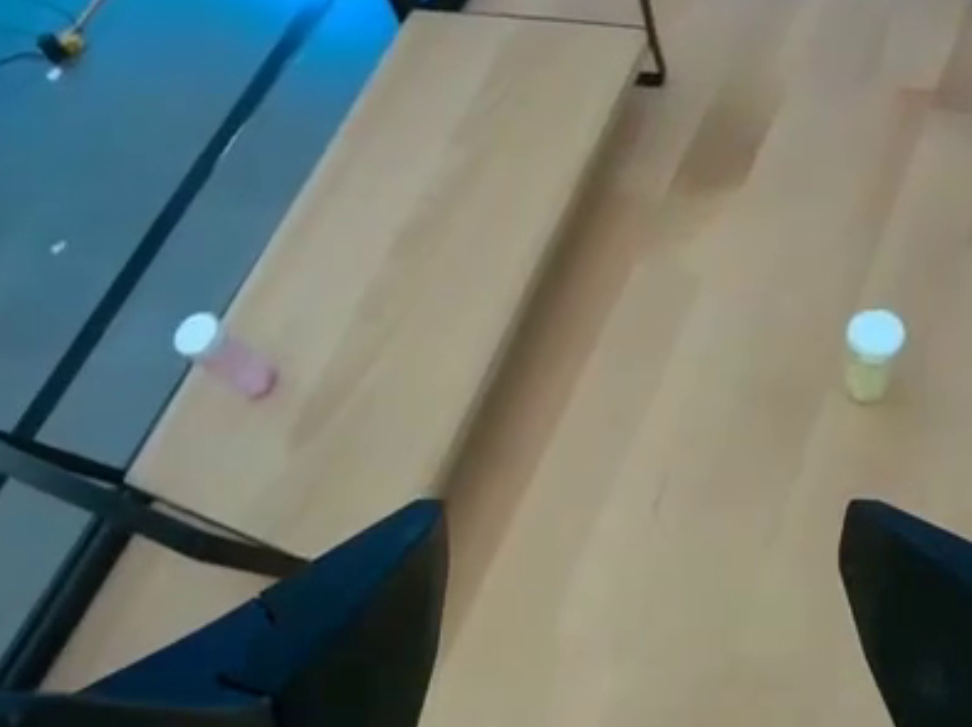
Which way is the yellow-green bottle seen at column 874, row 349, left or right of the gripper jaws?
It's right for the yellow-green bottle seen at column 874, row 349.
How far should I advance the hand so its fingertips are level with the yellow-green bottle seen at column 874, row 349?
The yellow-green bottle seen at column 874, row 349: 11.1 in.
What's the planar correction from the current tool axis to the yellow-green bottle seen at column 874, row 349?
You'd move 5.4 in to the right and 2.0 in down.
